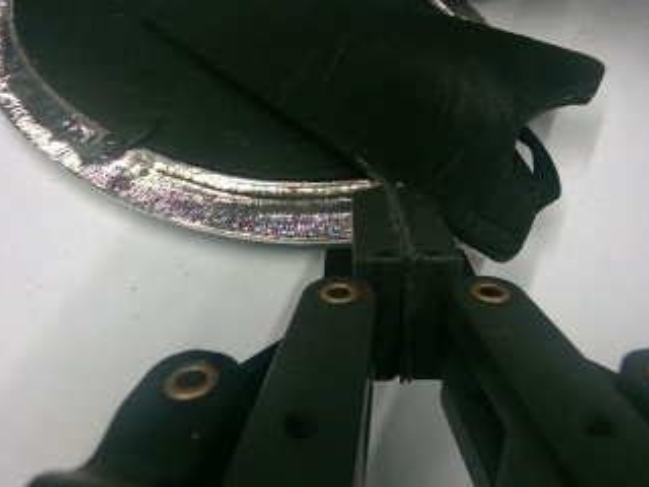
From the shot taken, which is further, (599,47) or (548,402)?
(599,47)

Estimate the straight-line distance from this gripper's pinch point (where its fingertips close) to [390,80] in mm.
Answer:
36

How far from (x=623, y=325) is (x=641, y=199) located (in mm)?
40

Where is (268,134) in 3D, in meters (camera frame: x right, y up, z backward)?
(-0.013, 0.027, -0.110)

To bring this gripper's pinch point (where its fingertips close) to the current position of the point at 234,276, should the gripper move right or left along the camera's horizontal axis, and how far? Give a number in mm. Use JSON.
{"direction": "left", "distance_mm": 36}

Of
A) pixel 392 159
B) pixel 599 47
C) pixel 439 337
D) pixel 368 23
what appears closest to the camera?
pixel 439 337

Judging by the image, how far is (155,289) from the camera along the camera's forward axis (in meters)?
0.115

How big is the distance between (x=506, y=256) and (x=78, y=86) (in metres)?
0.116

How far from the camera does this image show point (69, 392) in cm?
10.4

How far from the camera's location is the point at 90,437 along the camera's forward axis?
3.93 inches

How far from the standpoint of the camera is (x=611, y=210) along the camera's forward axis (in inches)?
4.64

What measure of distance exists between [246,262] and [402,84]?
2.36 inches

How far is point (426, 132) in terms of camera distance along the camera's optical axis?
100 mm

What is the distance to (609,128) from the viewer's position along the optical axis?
13.0 centimetres

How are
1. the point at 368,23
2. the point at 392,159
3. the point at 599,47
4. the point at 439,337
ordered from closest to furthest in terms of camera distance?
the point at 439,337, the point at 392,159, the point at 368,23, the point at 599,47

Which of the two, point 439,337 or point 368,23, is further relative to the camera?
point 368,23

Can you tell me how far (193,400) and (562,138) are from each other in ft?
0.416

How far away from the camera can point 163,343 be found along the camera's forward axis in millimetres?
108

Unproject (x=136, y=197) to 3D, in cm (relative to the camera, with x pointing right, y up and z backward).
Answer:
(-4.4, 1.1, -10.7)

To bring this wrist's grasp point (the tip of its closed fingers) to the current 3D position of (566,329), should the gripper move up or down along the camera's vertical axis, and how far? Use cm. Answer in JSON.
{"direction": "down", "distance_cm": 2.6}

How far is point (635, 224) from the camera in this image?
115mm

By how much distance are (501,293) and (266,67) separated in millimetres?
84

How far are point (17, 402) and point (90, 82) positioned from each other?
81mm

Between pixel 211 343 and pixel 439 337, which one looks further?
pixel 211 343

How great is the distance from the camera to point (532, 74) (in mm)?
104

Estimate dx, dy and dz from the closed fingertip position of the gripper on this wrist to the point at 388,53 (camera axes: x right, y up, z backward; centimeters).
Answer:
(0.3, 4.4, -0.5)

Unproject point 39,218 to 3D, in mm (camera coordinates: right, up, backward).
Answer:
(-77, 7, -125)
